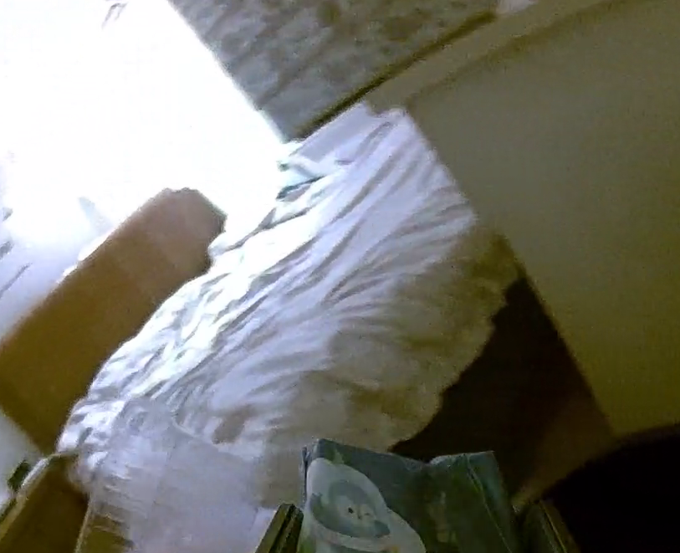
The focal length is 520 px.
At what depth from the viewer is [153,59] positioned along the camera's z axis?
247.4 centimetres

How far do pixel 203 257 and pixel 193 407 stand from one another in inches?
71.35

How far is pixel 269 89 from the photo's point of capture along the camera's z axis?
7.295 feet

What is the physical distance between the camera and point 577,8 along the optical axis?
351mm

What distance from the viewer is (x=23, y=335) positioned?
2.185 metres

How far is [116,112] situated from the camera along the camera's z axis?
2.787 meters

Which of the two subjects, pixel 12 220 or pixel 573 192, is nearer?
pixel 573 192

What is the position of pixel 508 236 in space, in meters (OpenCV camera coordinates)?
(0.184, -0.049, 0.555)

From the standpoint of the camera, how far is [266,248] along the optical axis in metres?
2.227

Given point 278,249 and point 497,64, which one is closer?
point 497,64

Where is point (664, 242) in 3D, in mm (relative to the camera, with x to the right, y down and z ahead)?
(310, -49, 436)

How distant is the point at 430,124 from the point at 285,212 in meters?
1.868

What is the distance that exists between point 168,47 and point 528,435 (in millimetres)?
2415

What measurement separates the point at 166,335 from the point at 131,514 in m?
1.479

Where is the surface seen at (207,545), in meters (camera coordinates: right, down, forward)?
(-0.123, 0.226, 0.397)

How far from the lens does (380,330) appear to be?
79.6 centimetres

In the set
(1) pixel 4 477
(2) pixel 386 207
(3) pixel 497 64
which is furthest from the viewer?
(1) pixel 4 477

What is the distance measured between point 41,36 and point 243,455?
9.837 feet

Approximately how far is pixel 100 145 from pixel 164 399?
1893mm

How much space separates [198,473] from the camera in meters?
0.770

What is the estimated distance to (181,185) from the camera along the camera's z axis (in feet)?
9.599

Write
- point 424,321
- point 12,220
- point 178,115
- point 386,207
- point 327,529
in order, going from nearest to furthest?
point 327,529 < point 424,321 < point 386,207 < point 12,220 < point 178,115

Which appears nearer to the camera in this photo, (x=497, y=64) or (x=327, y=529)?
(x=327, y=529)
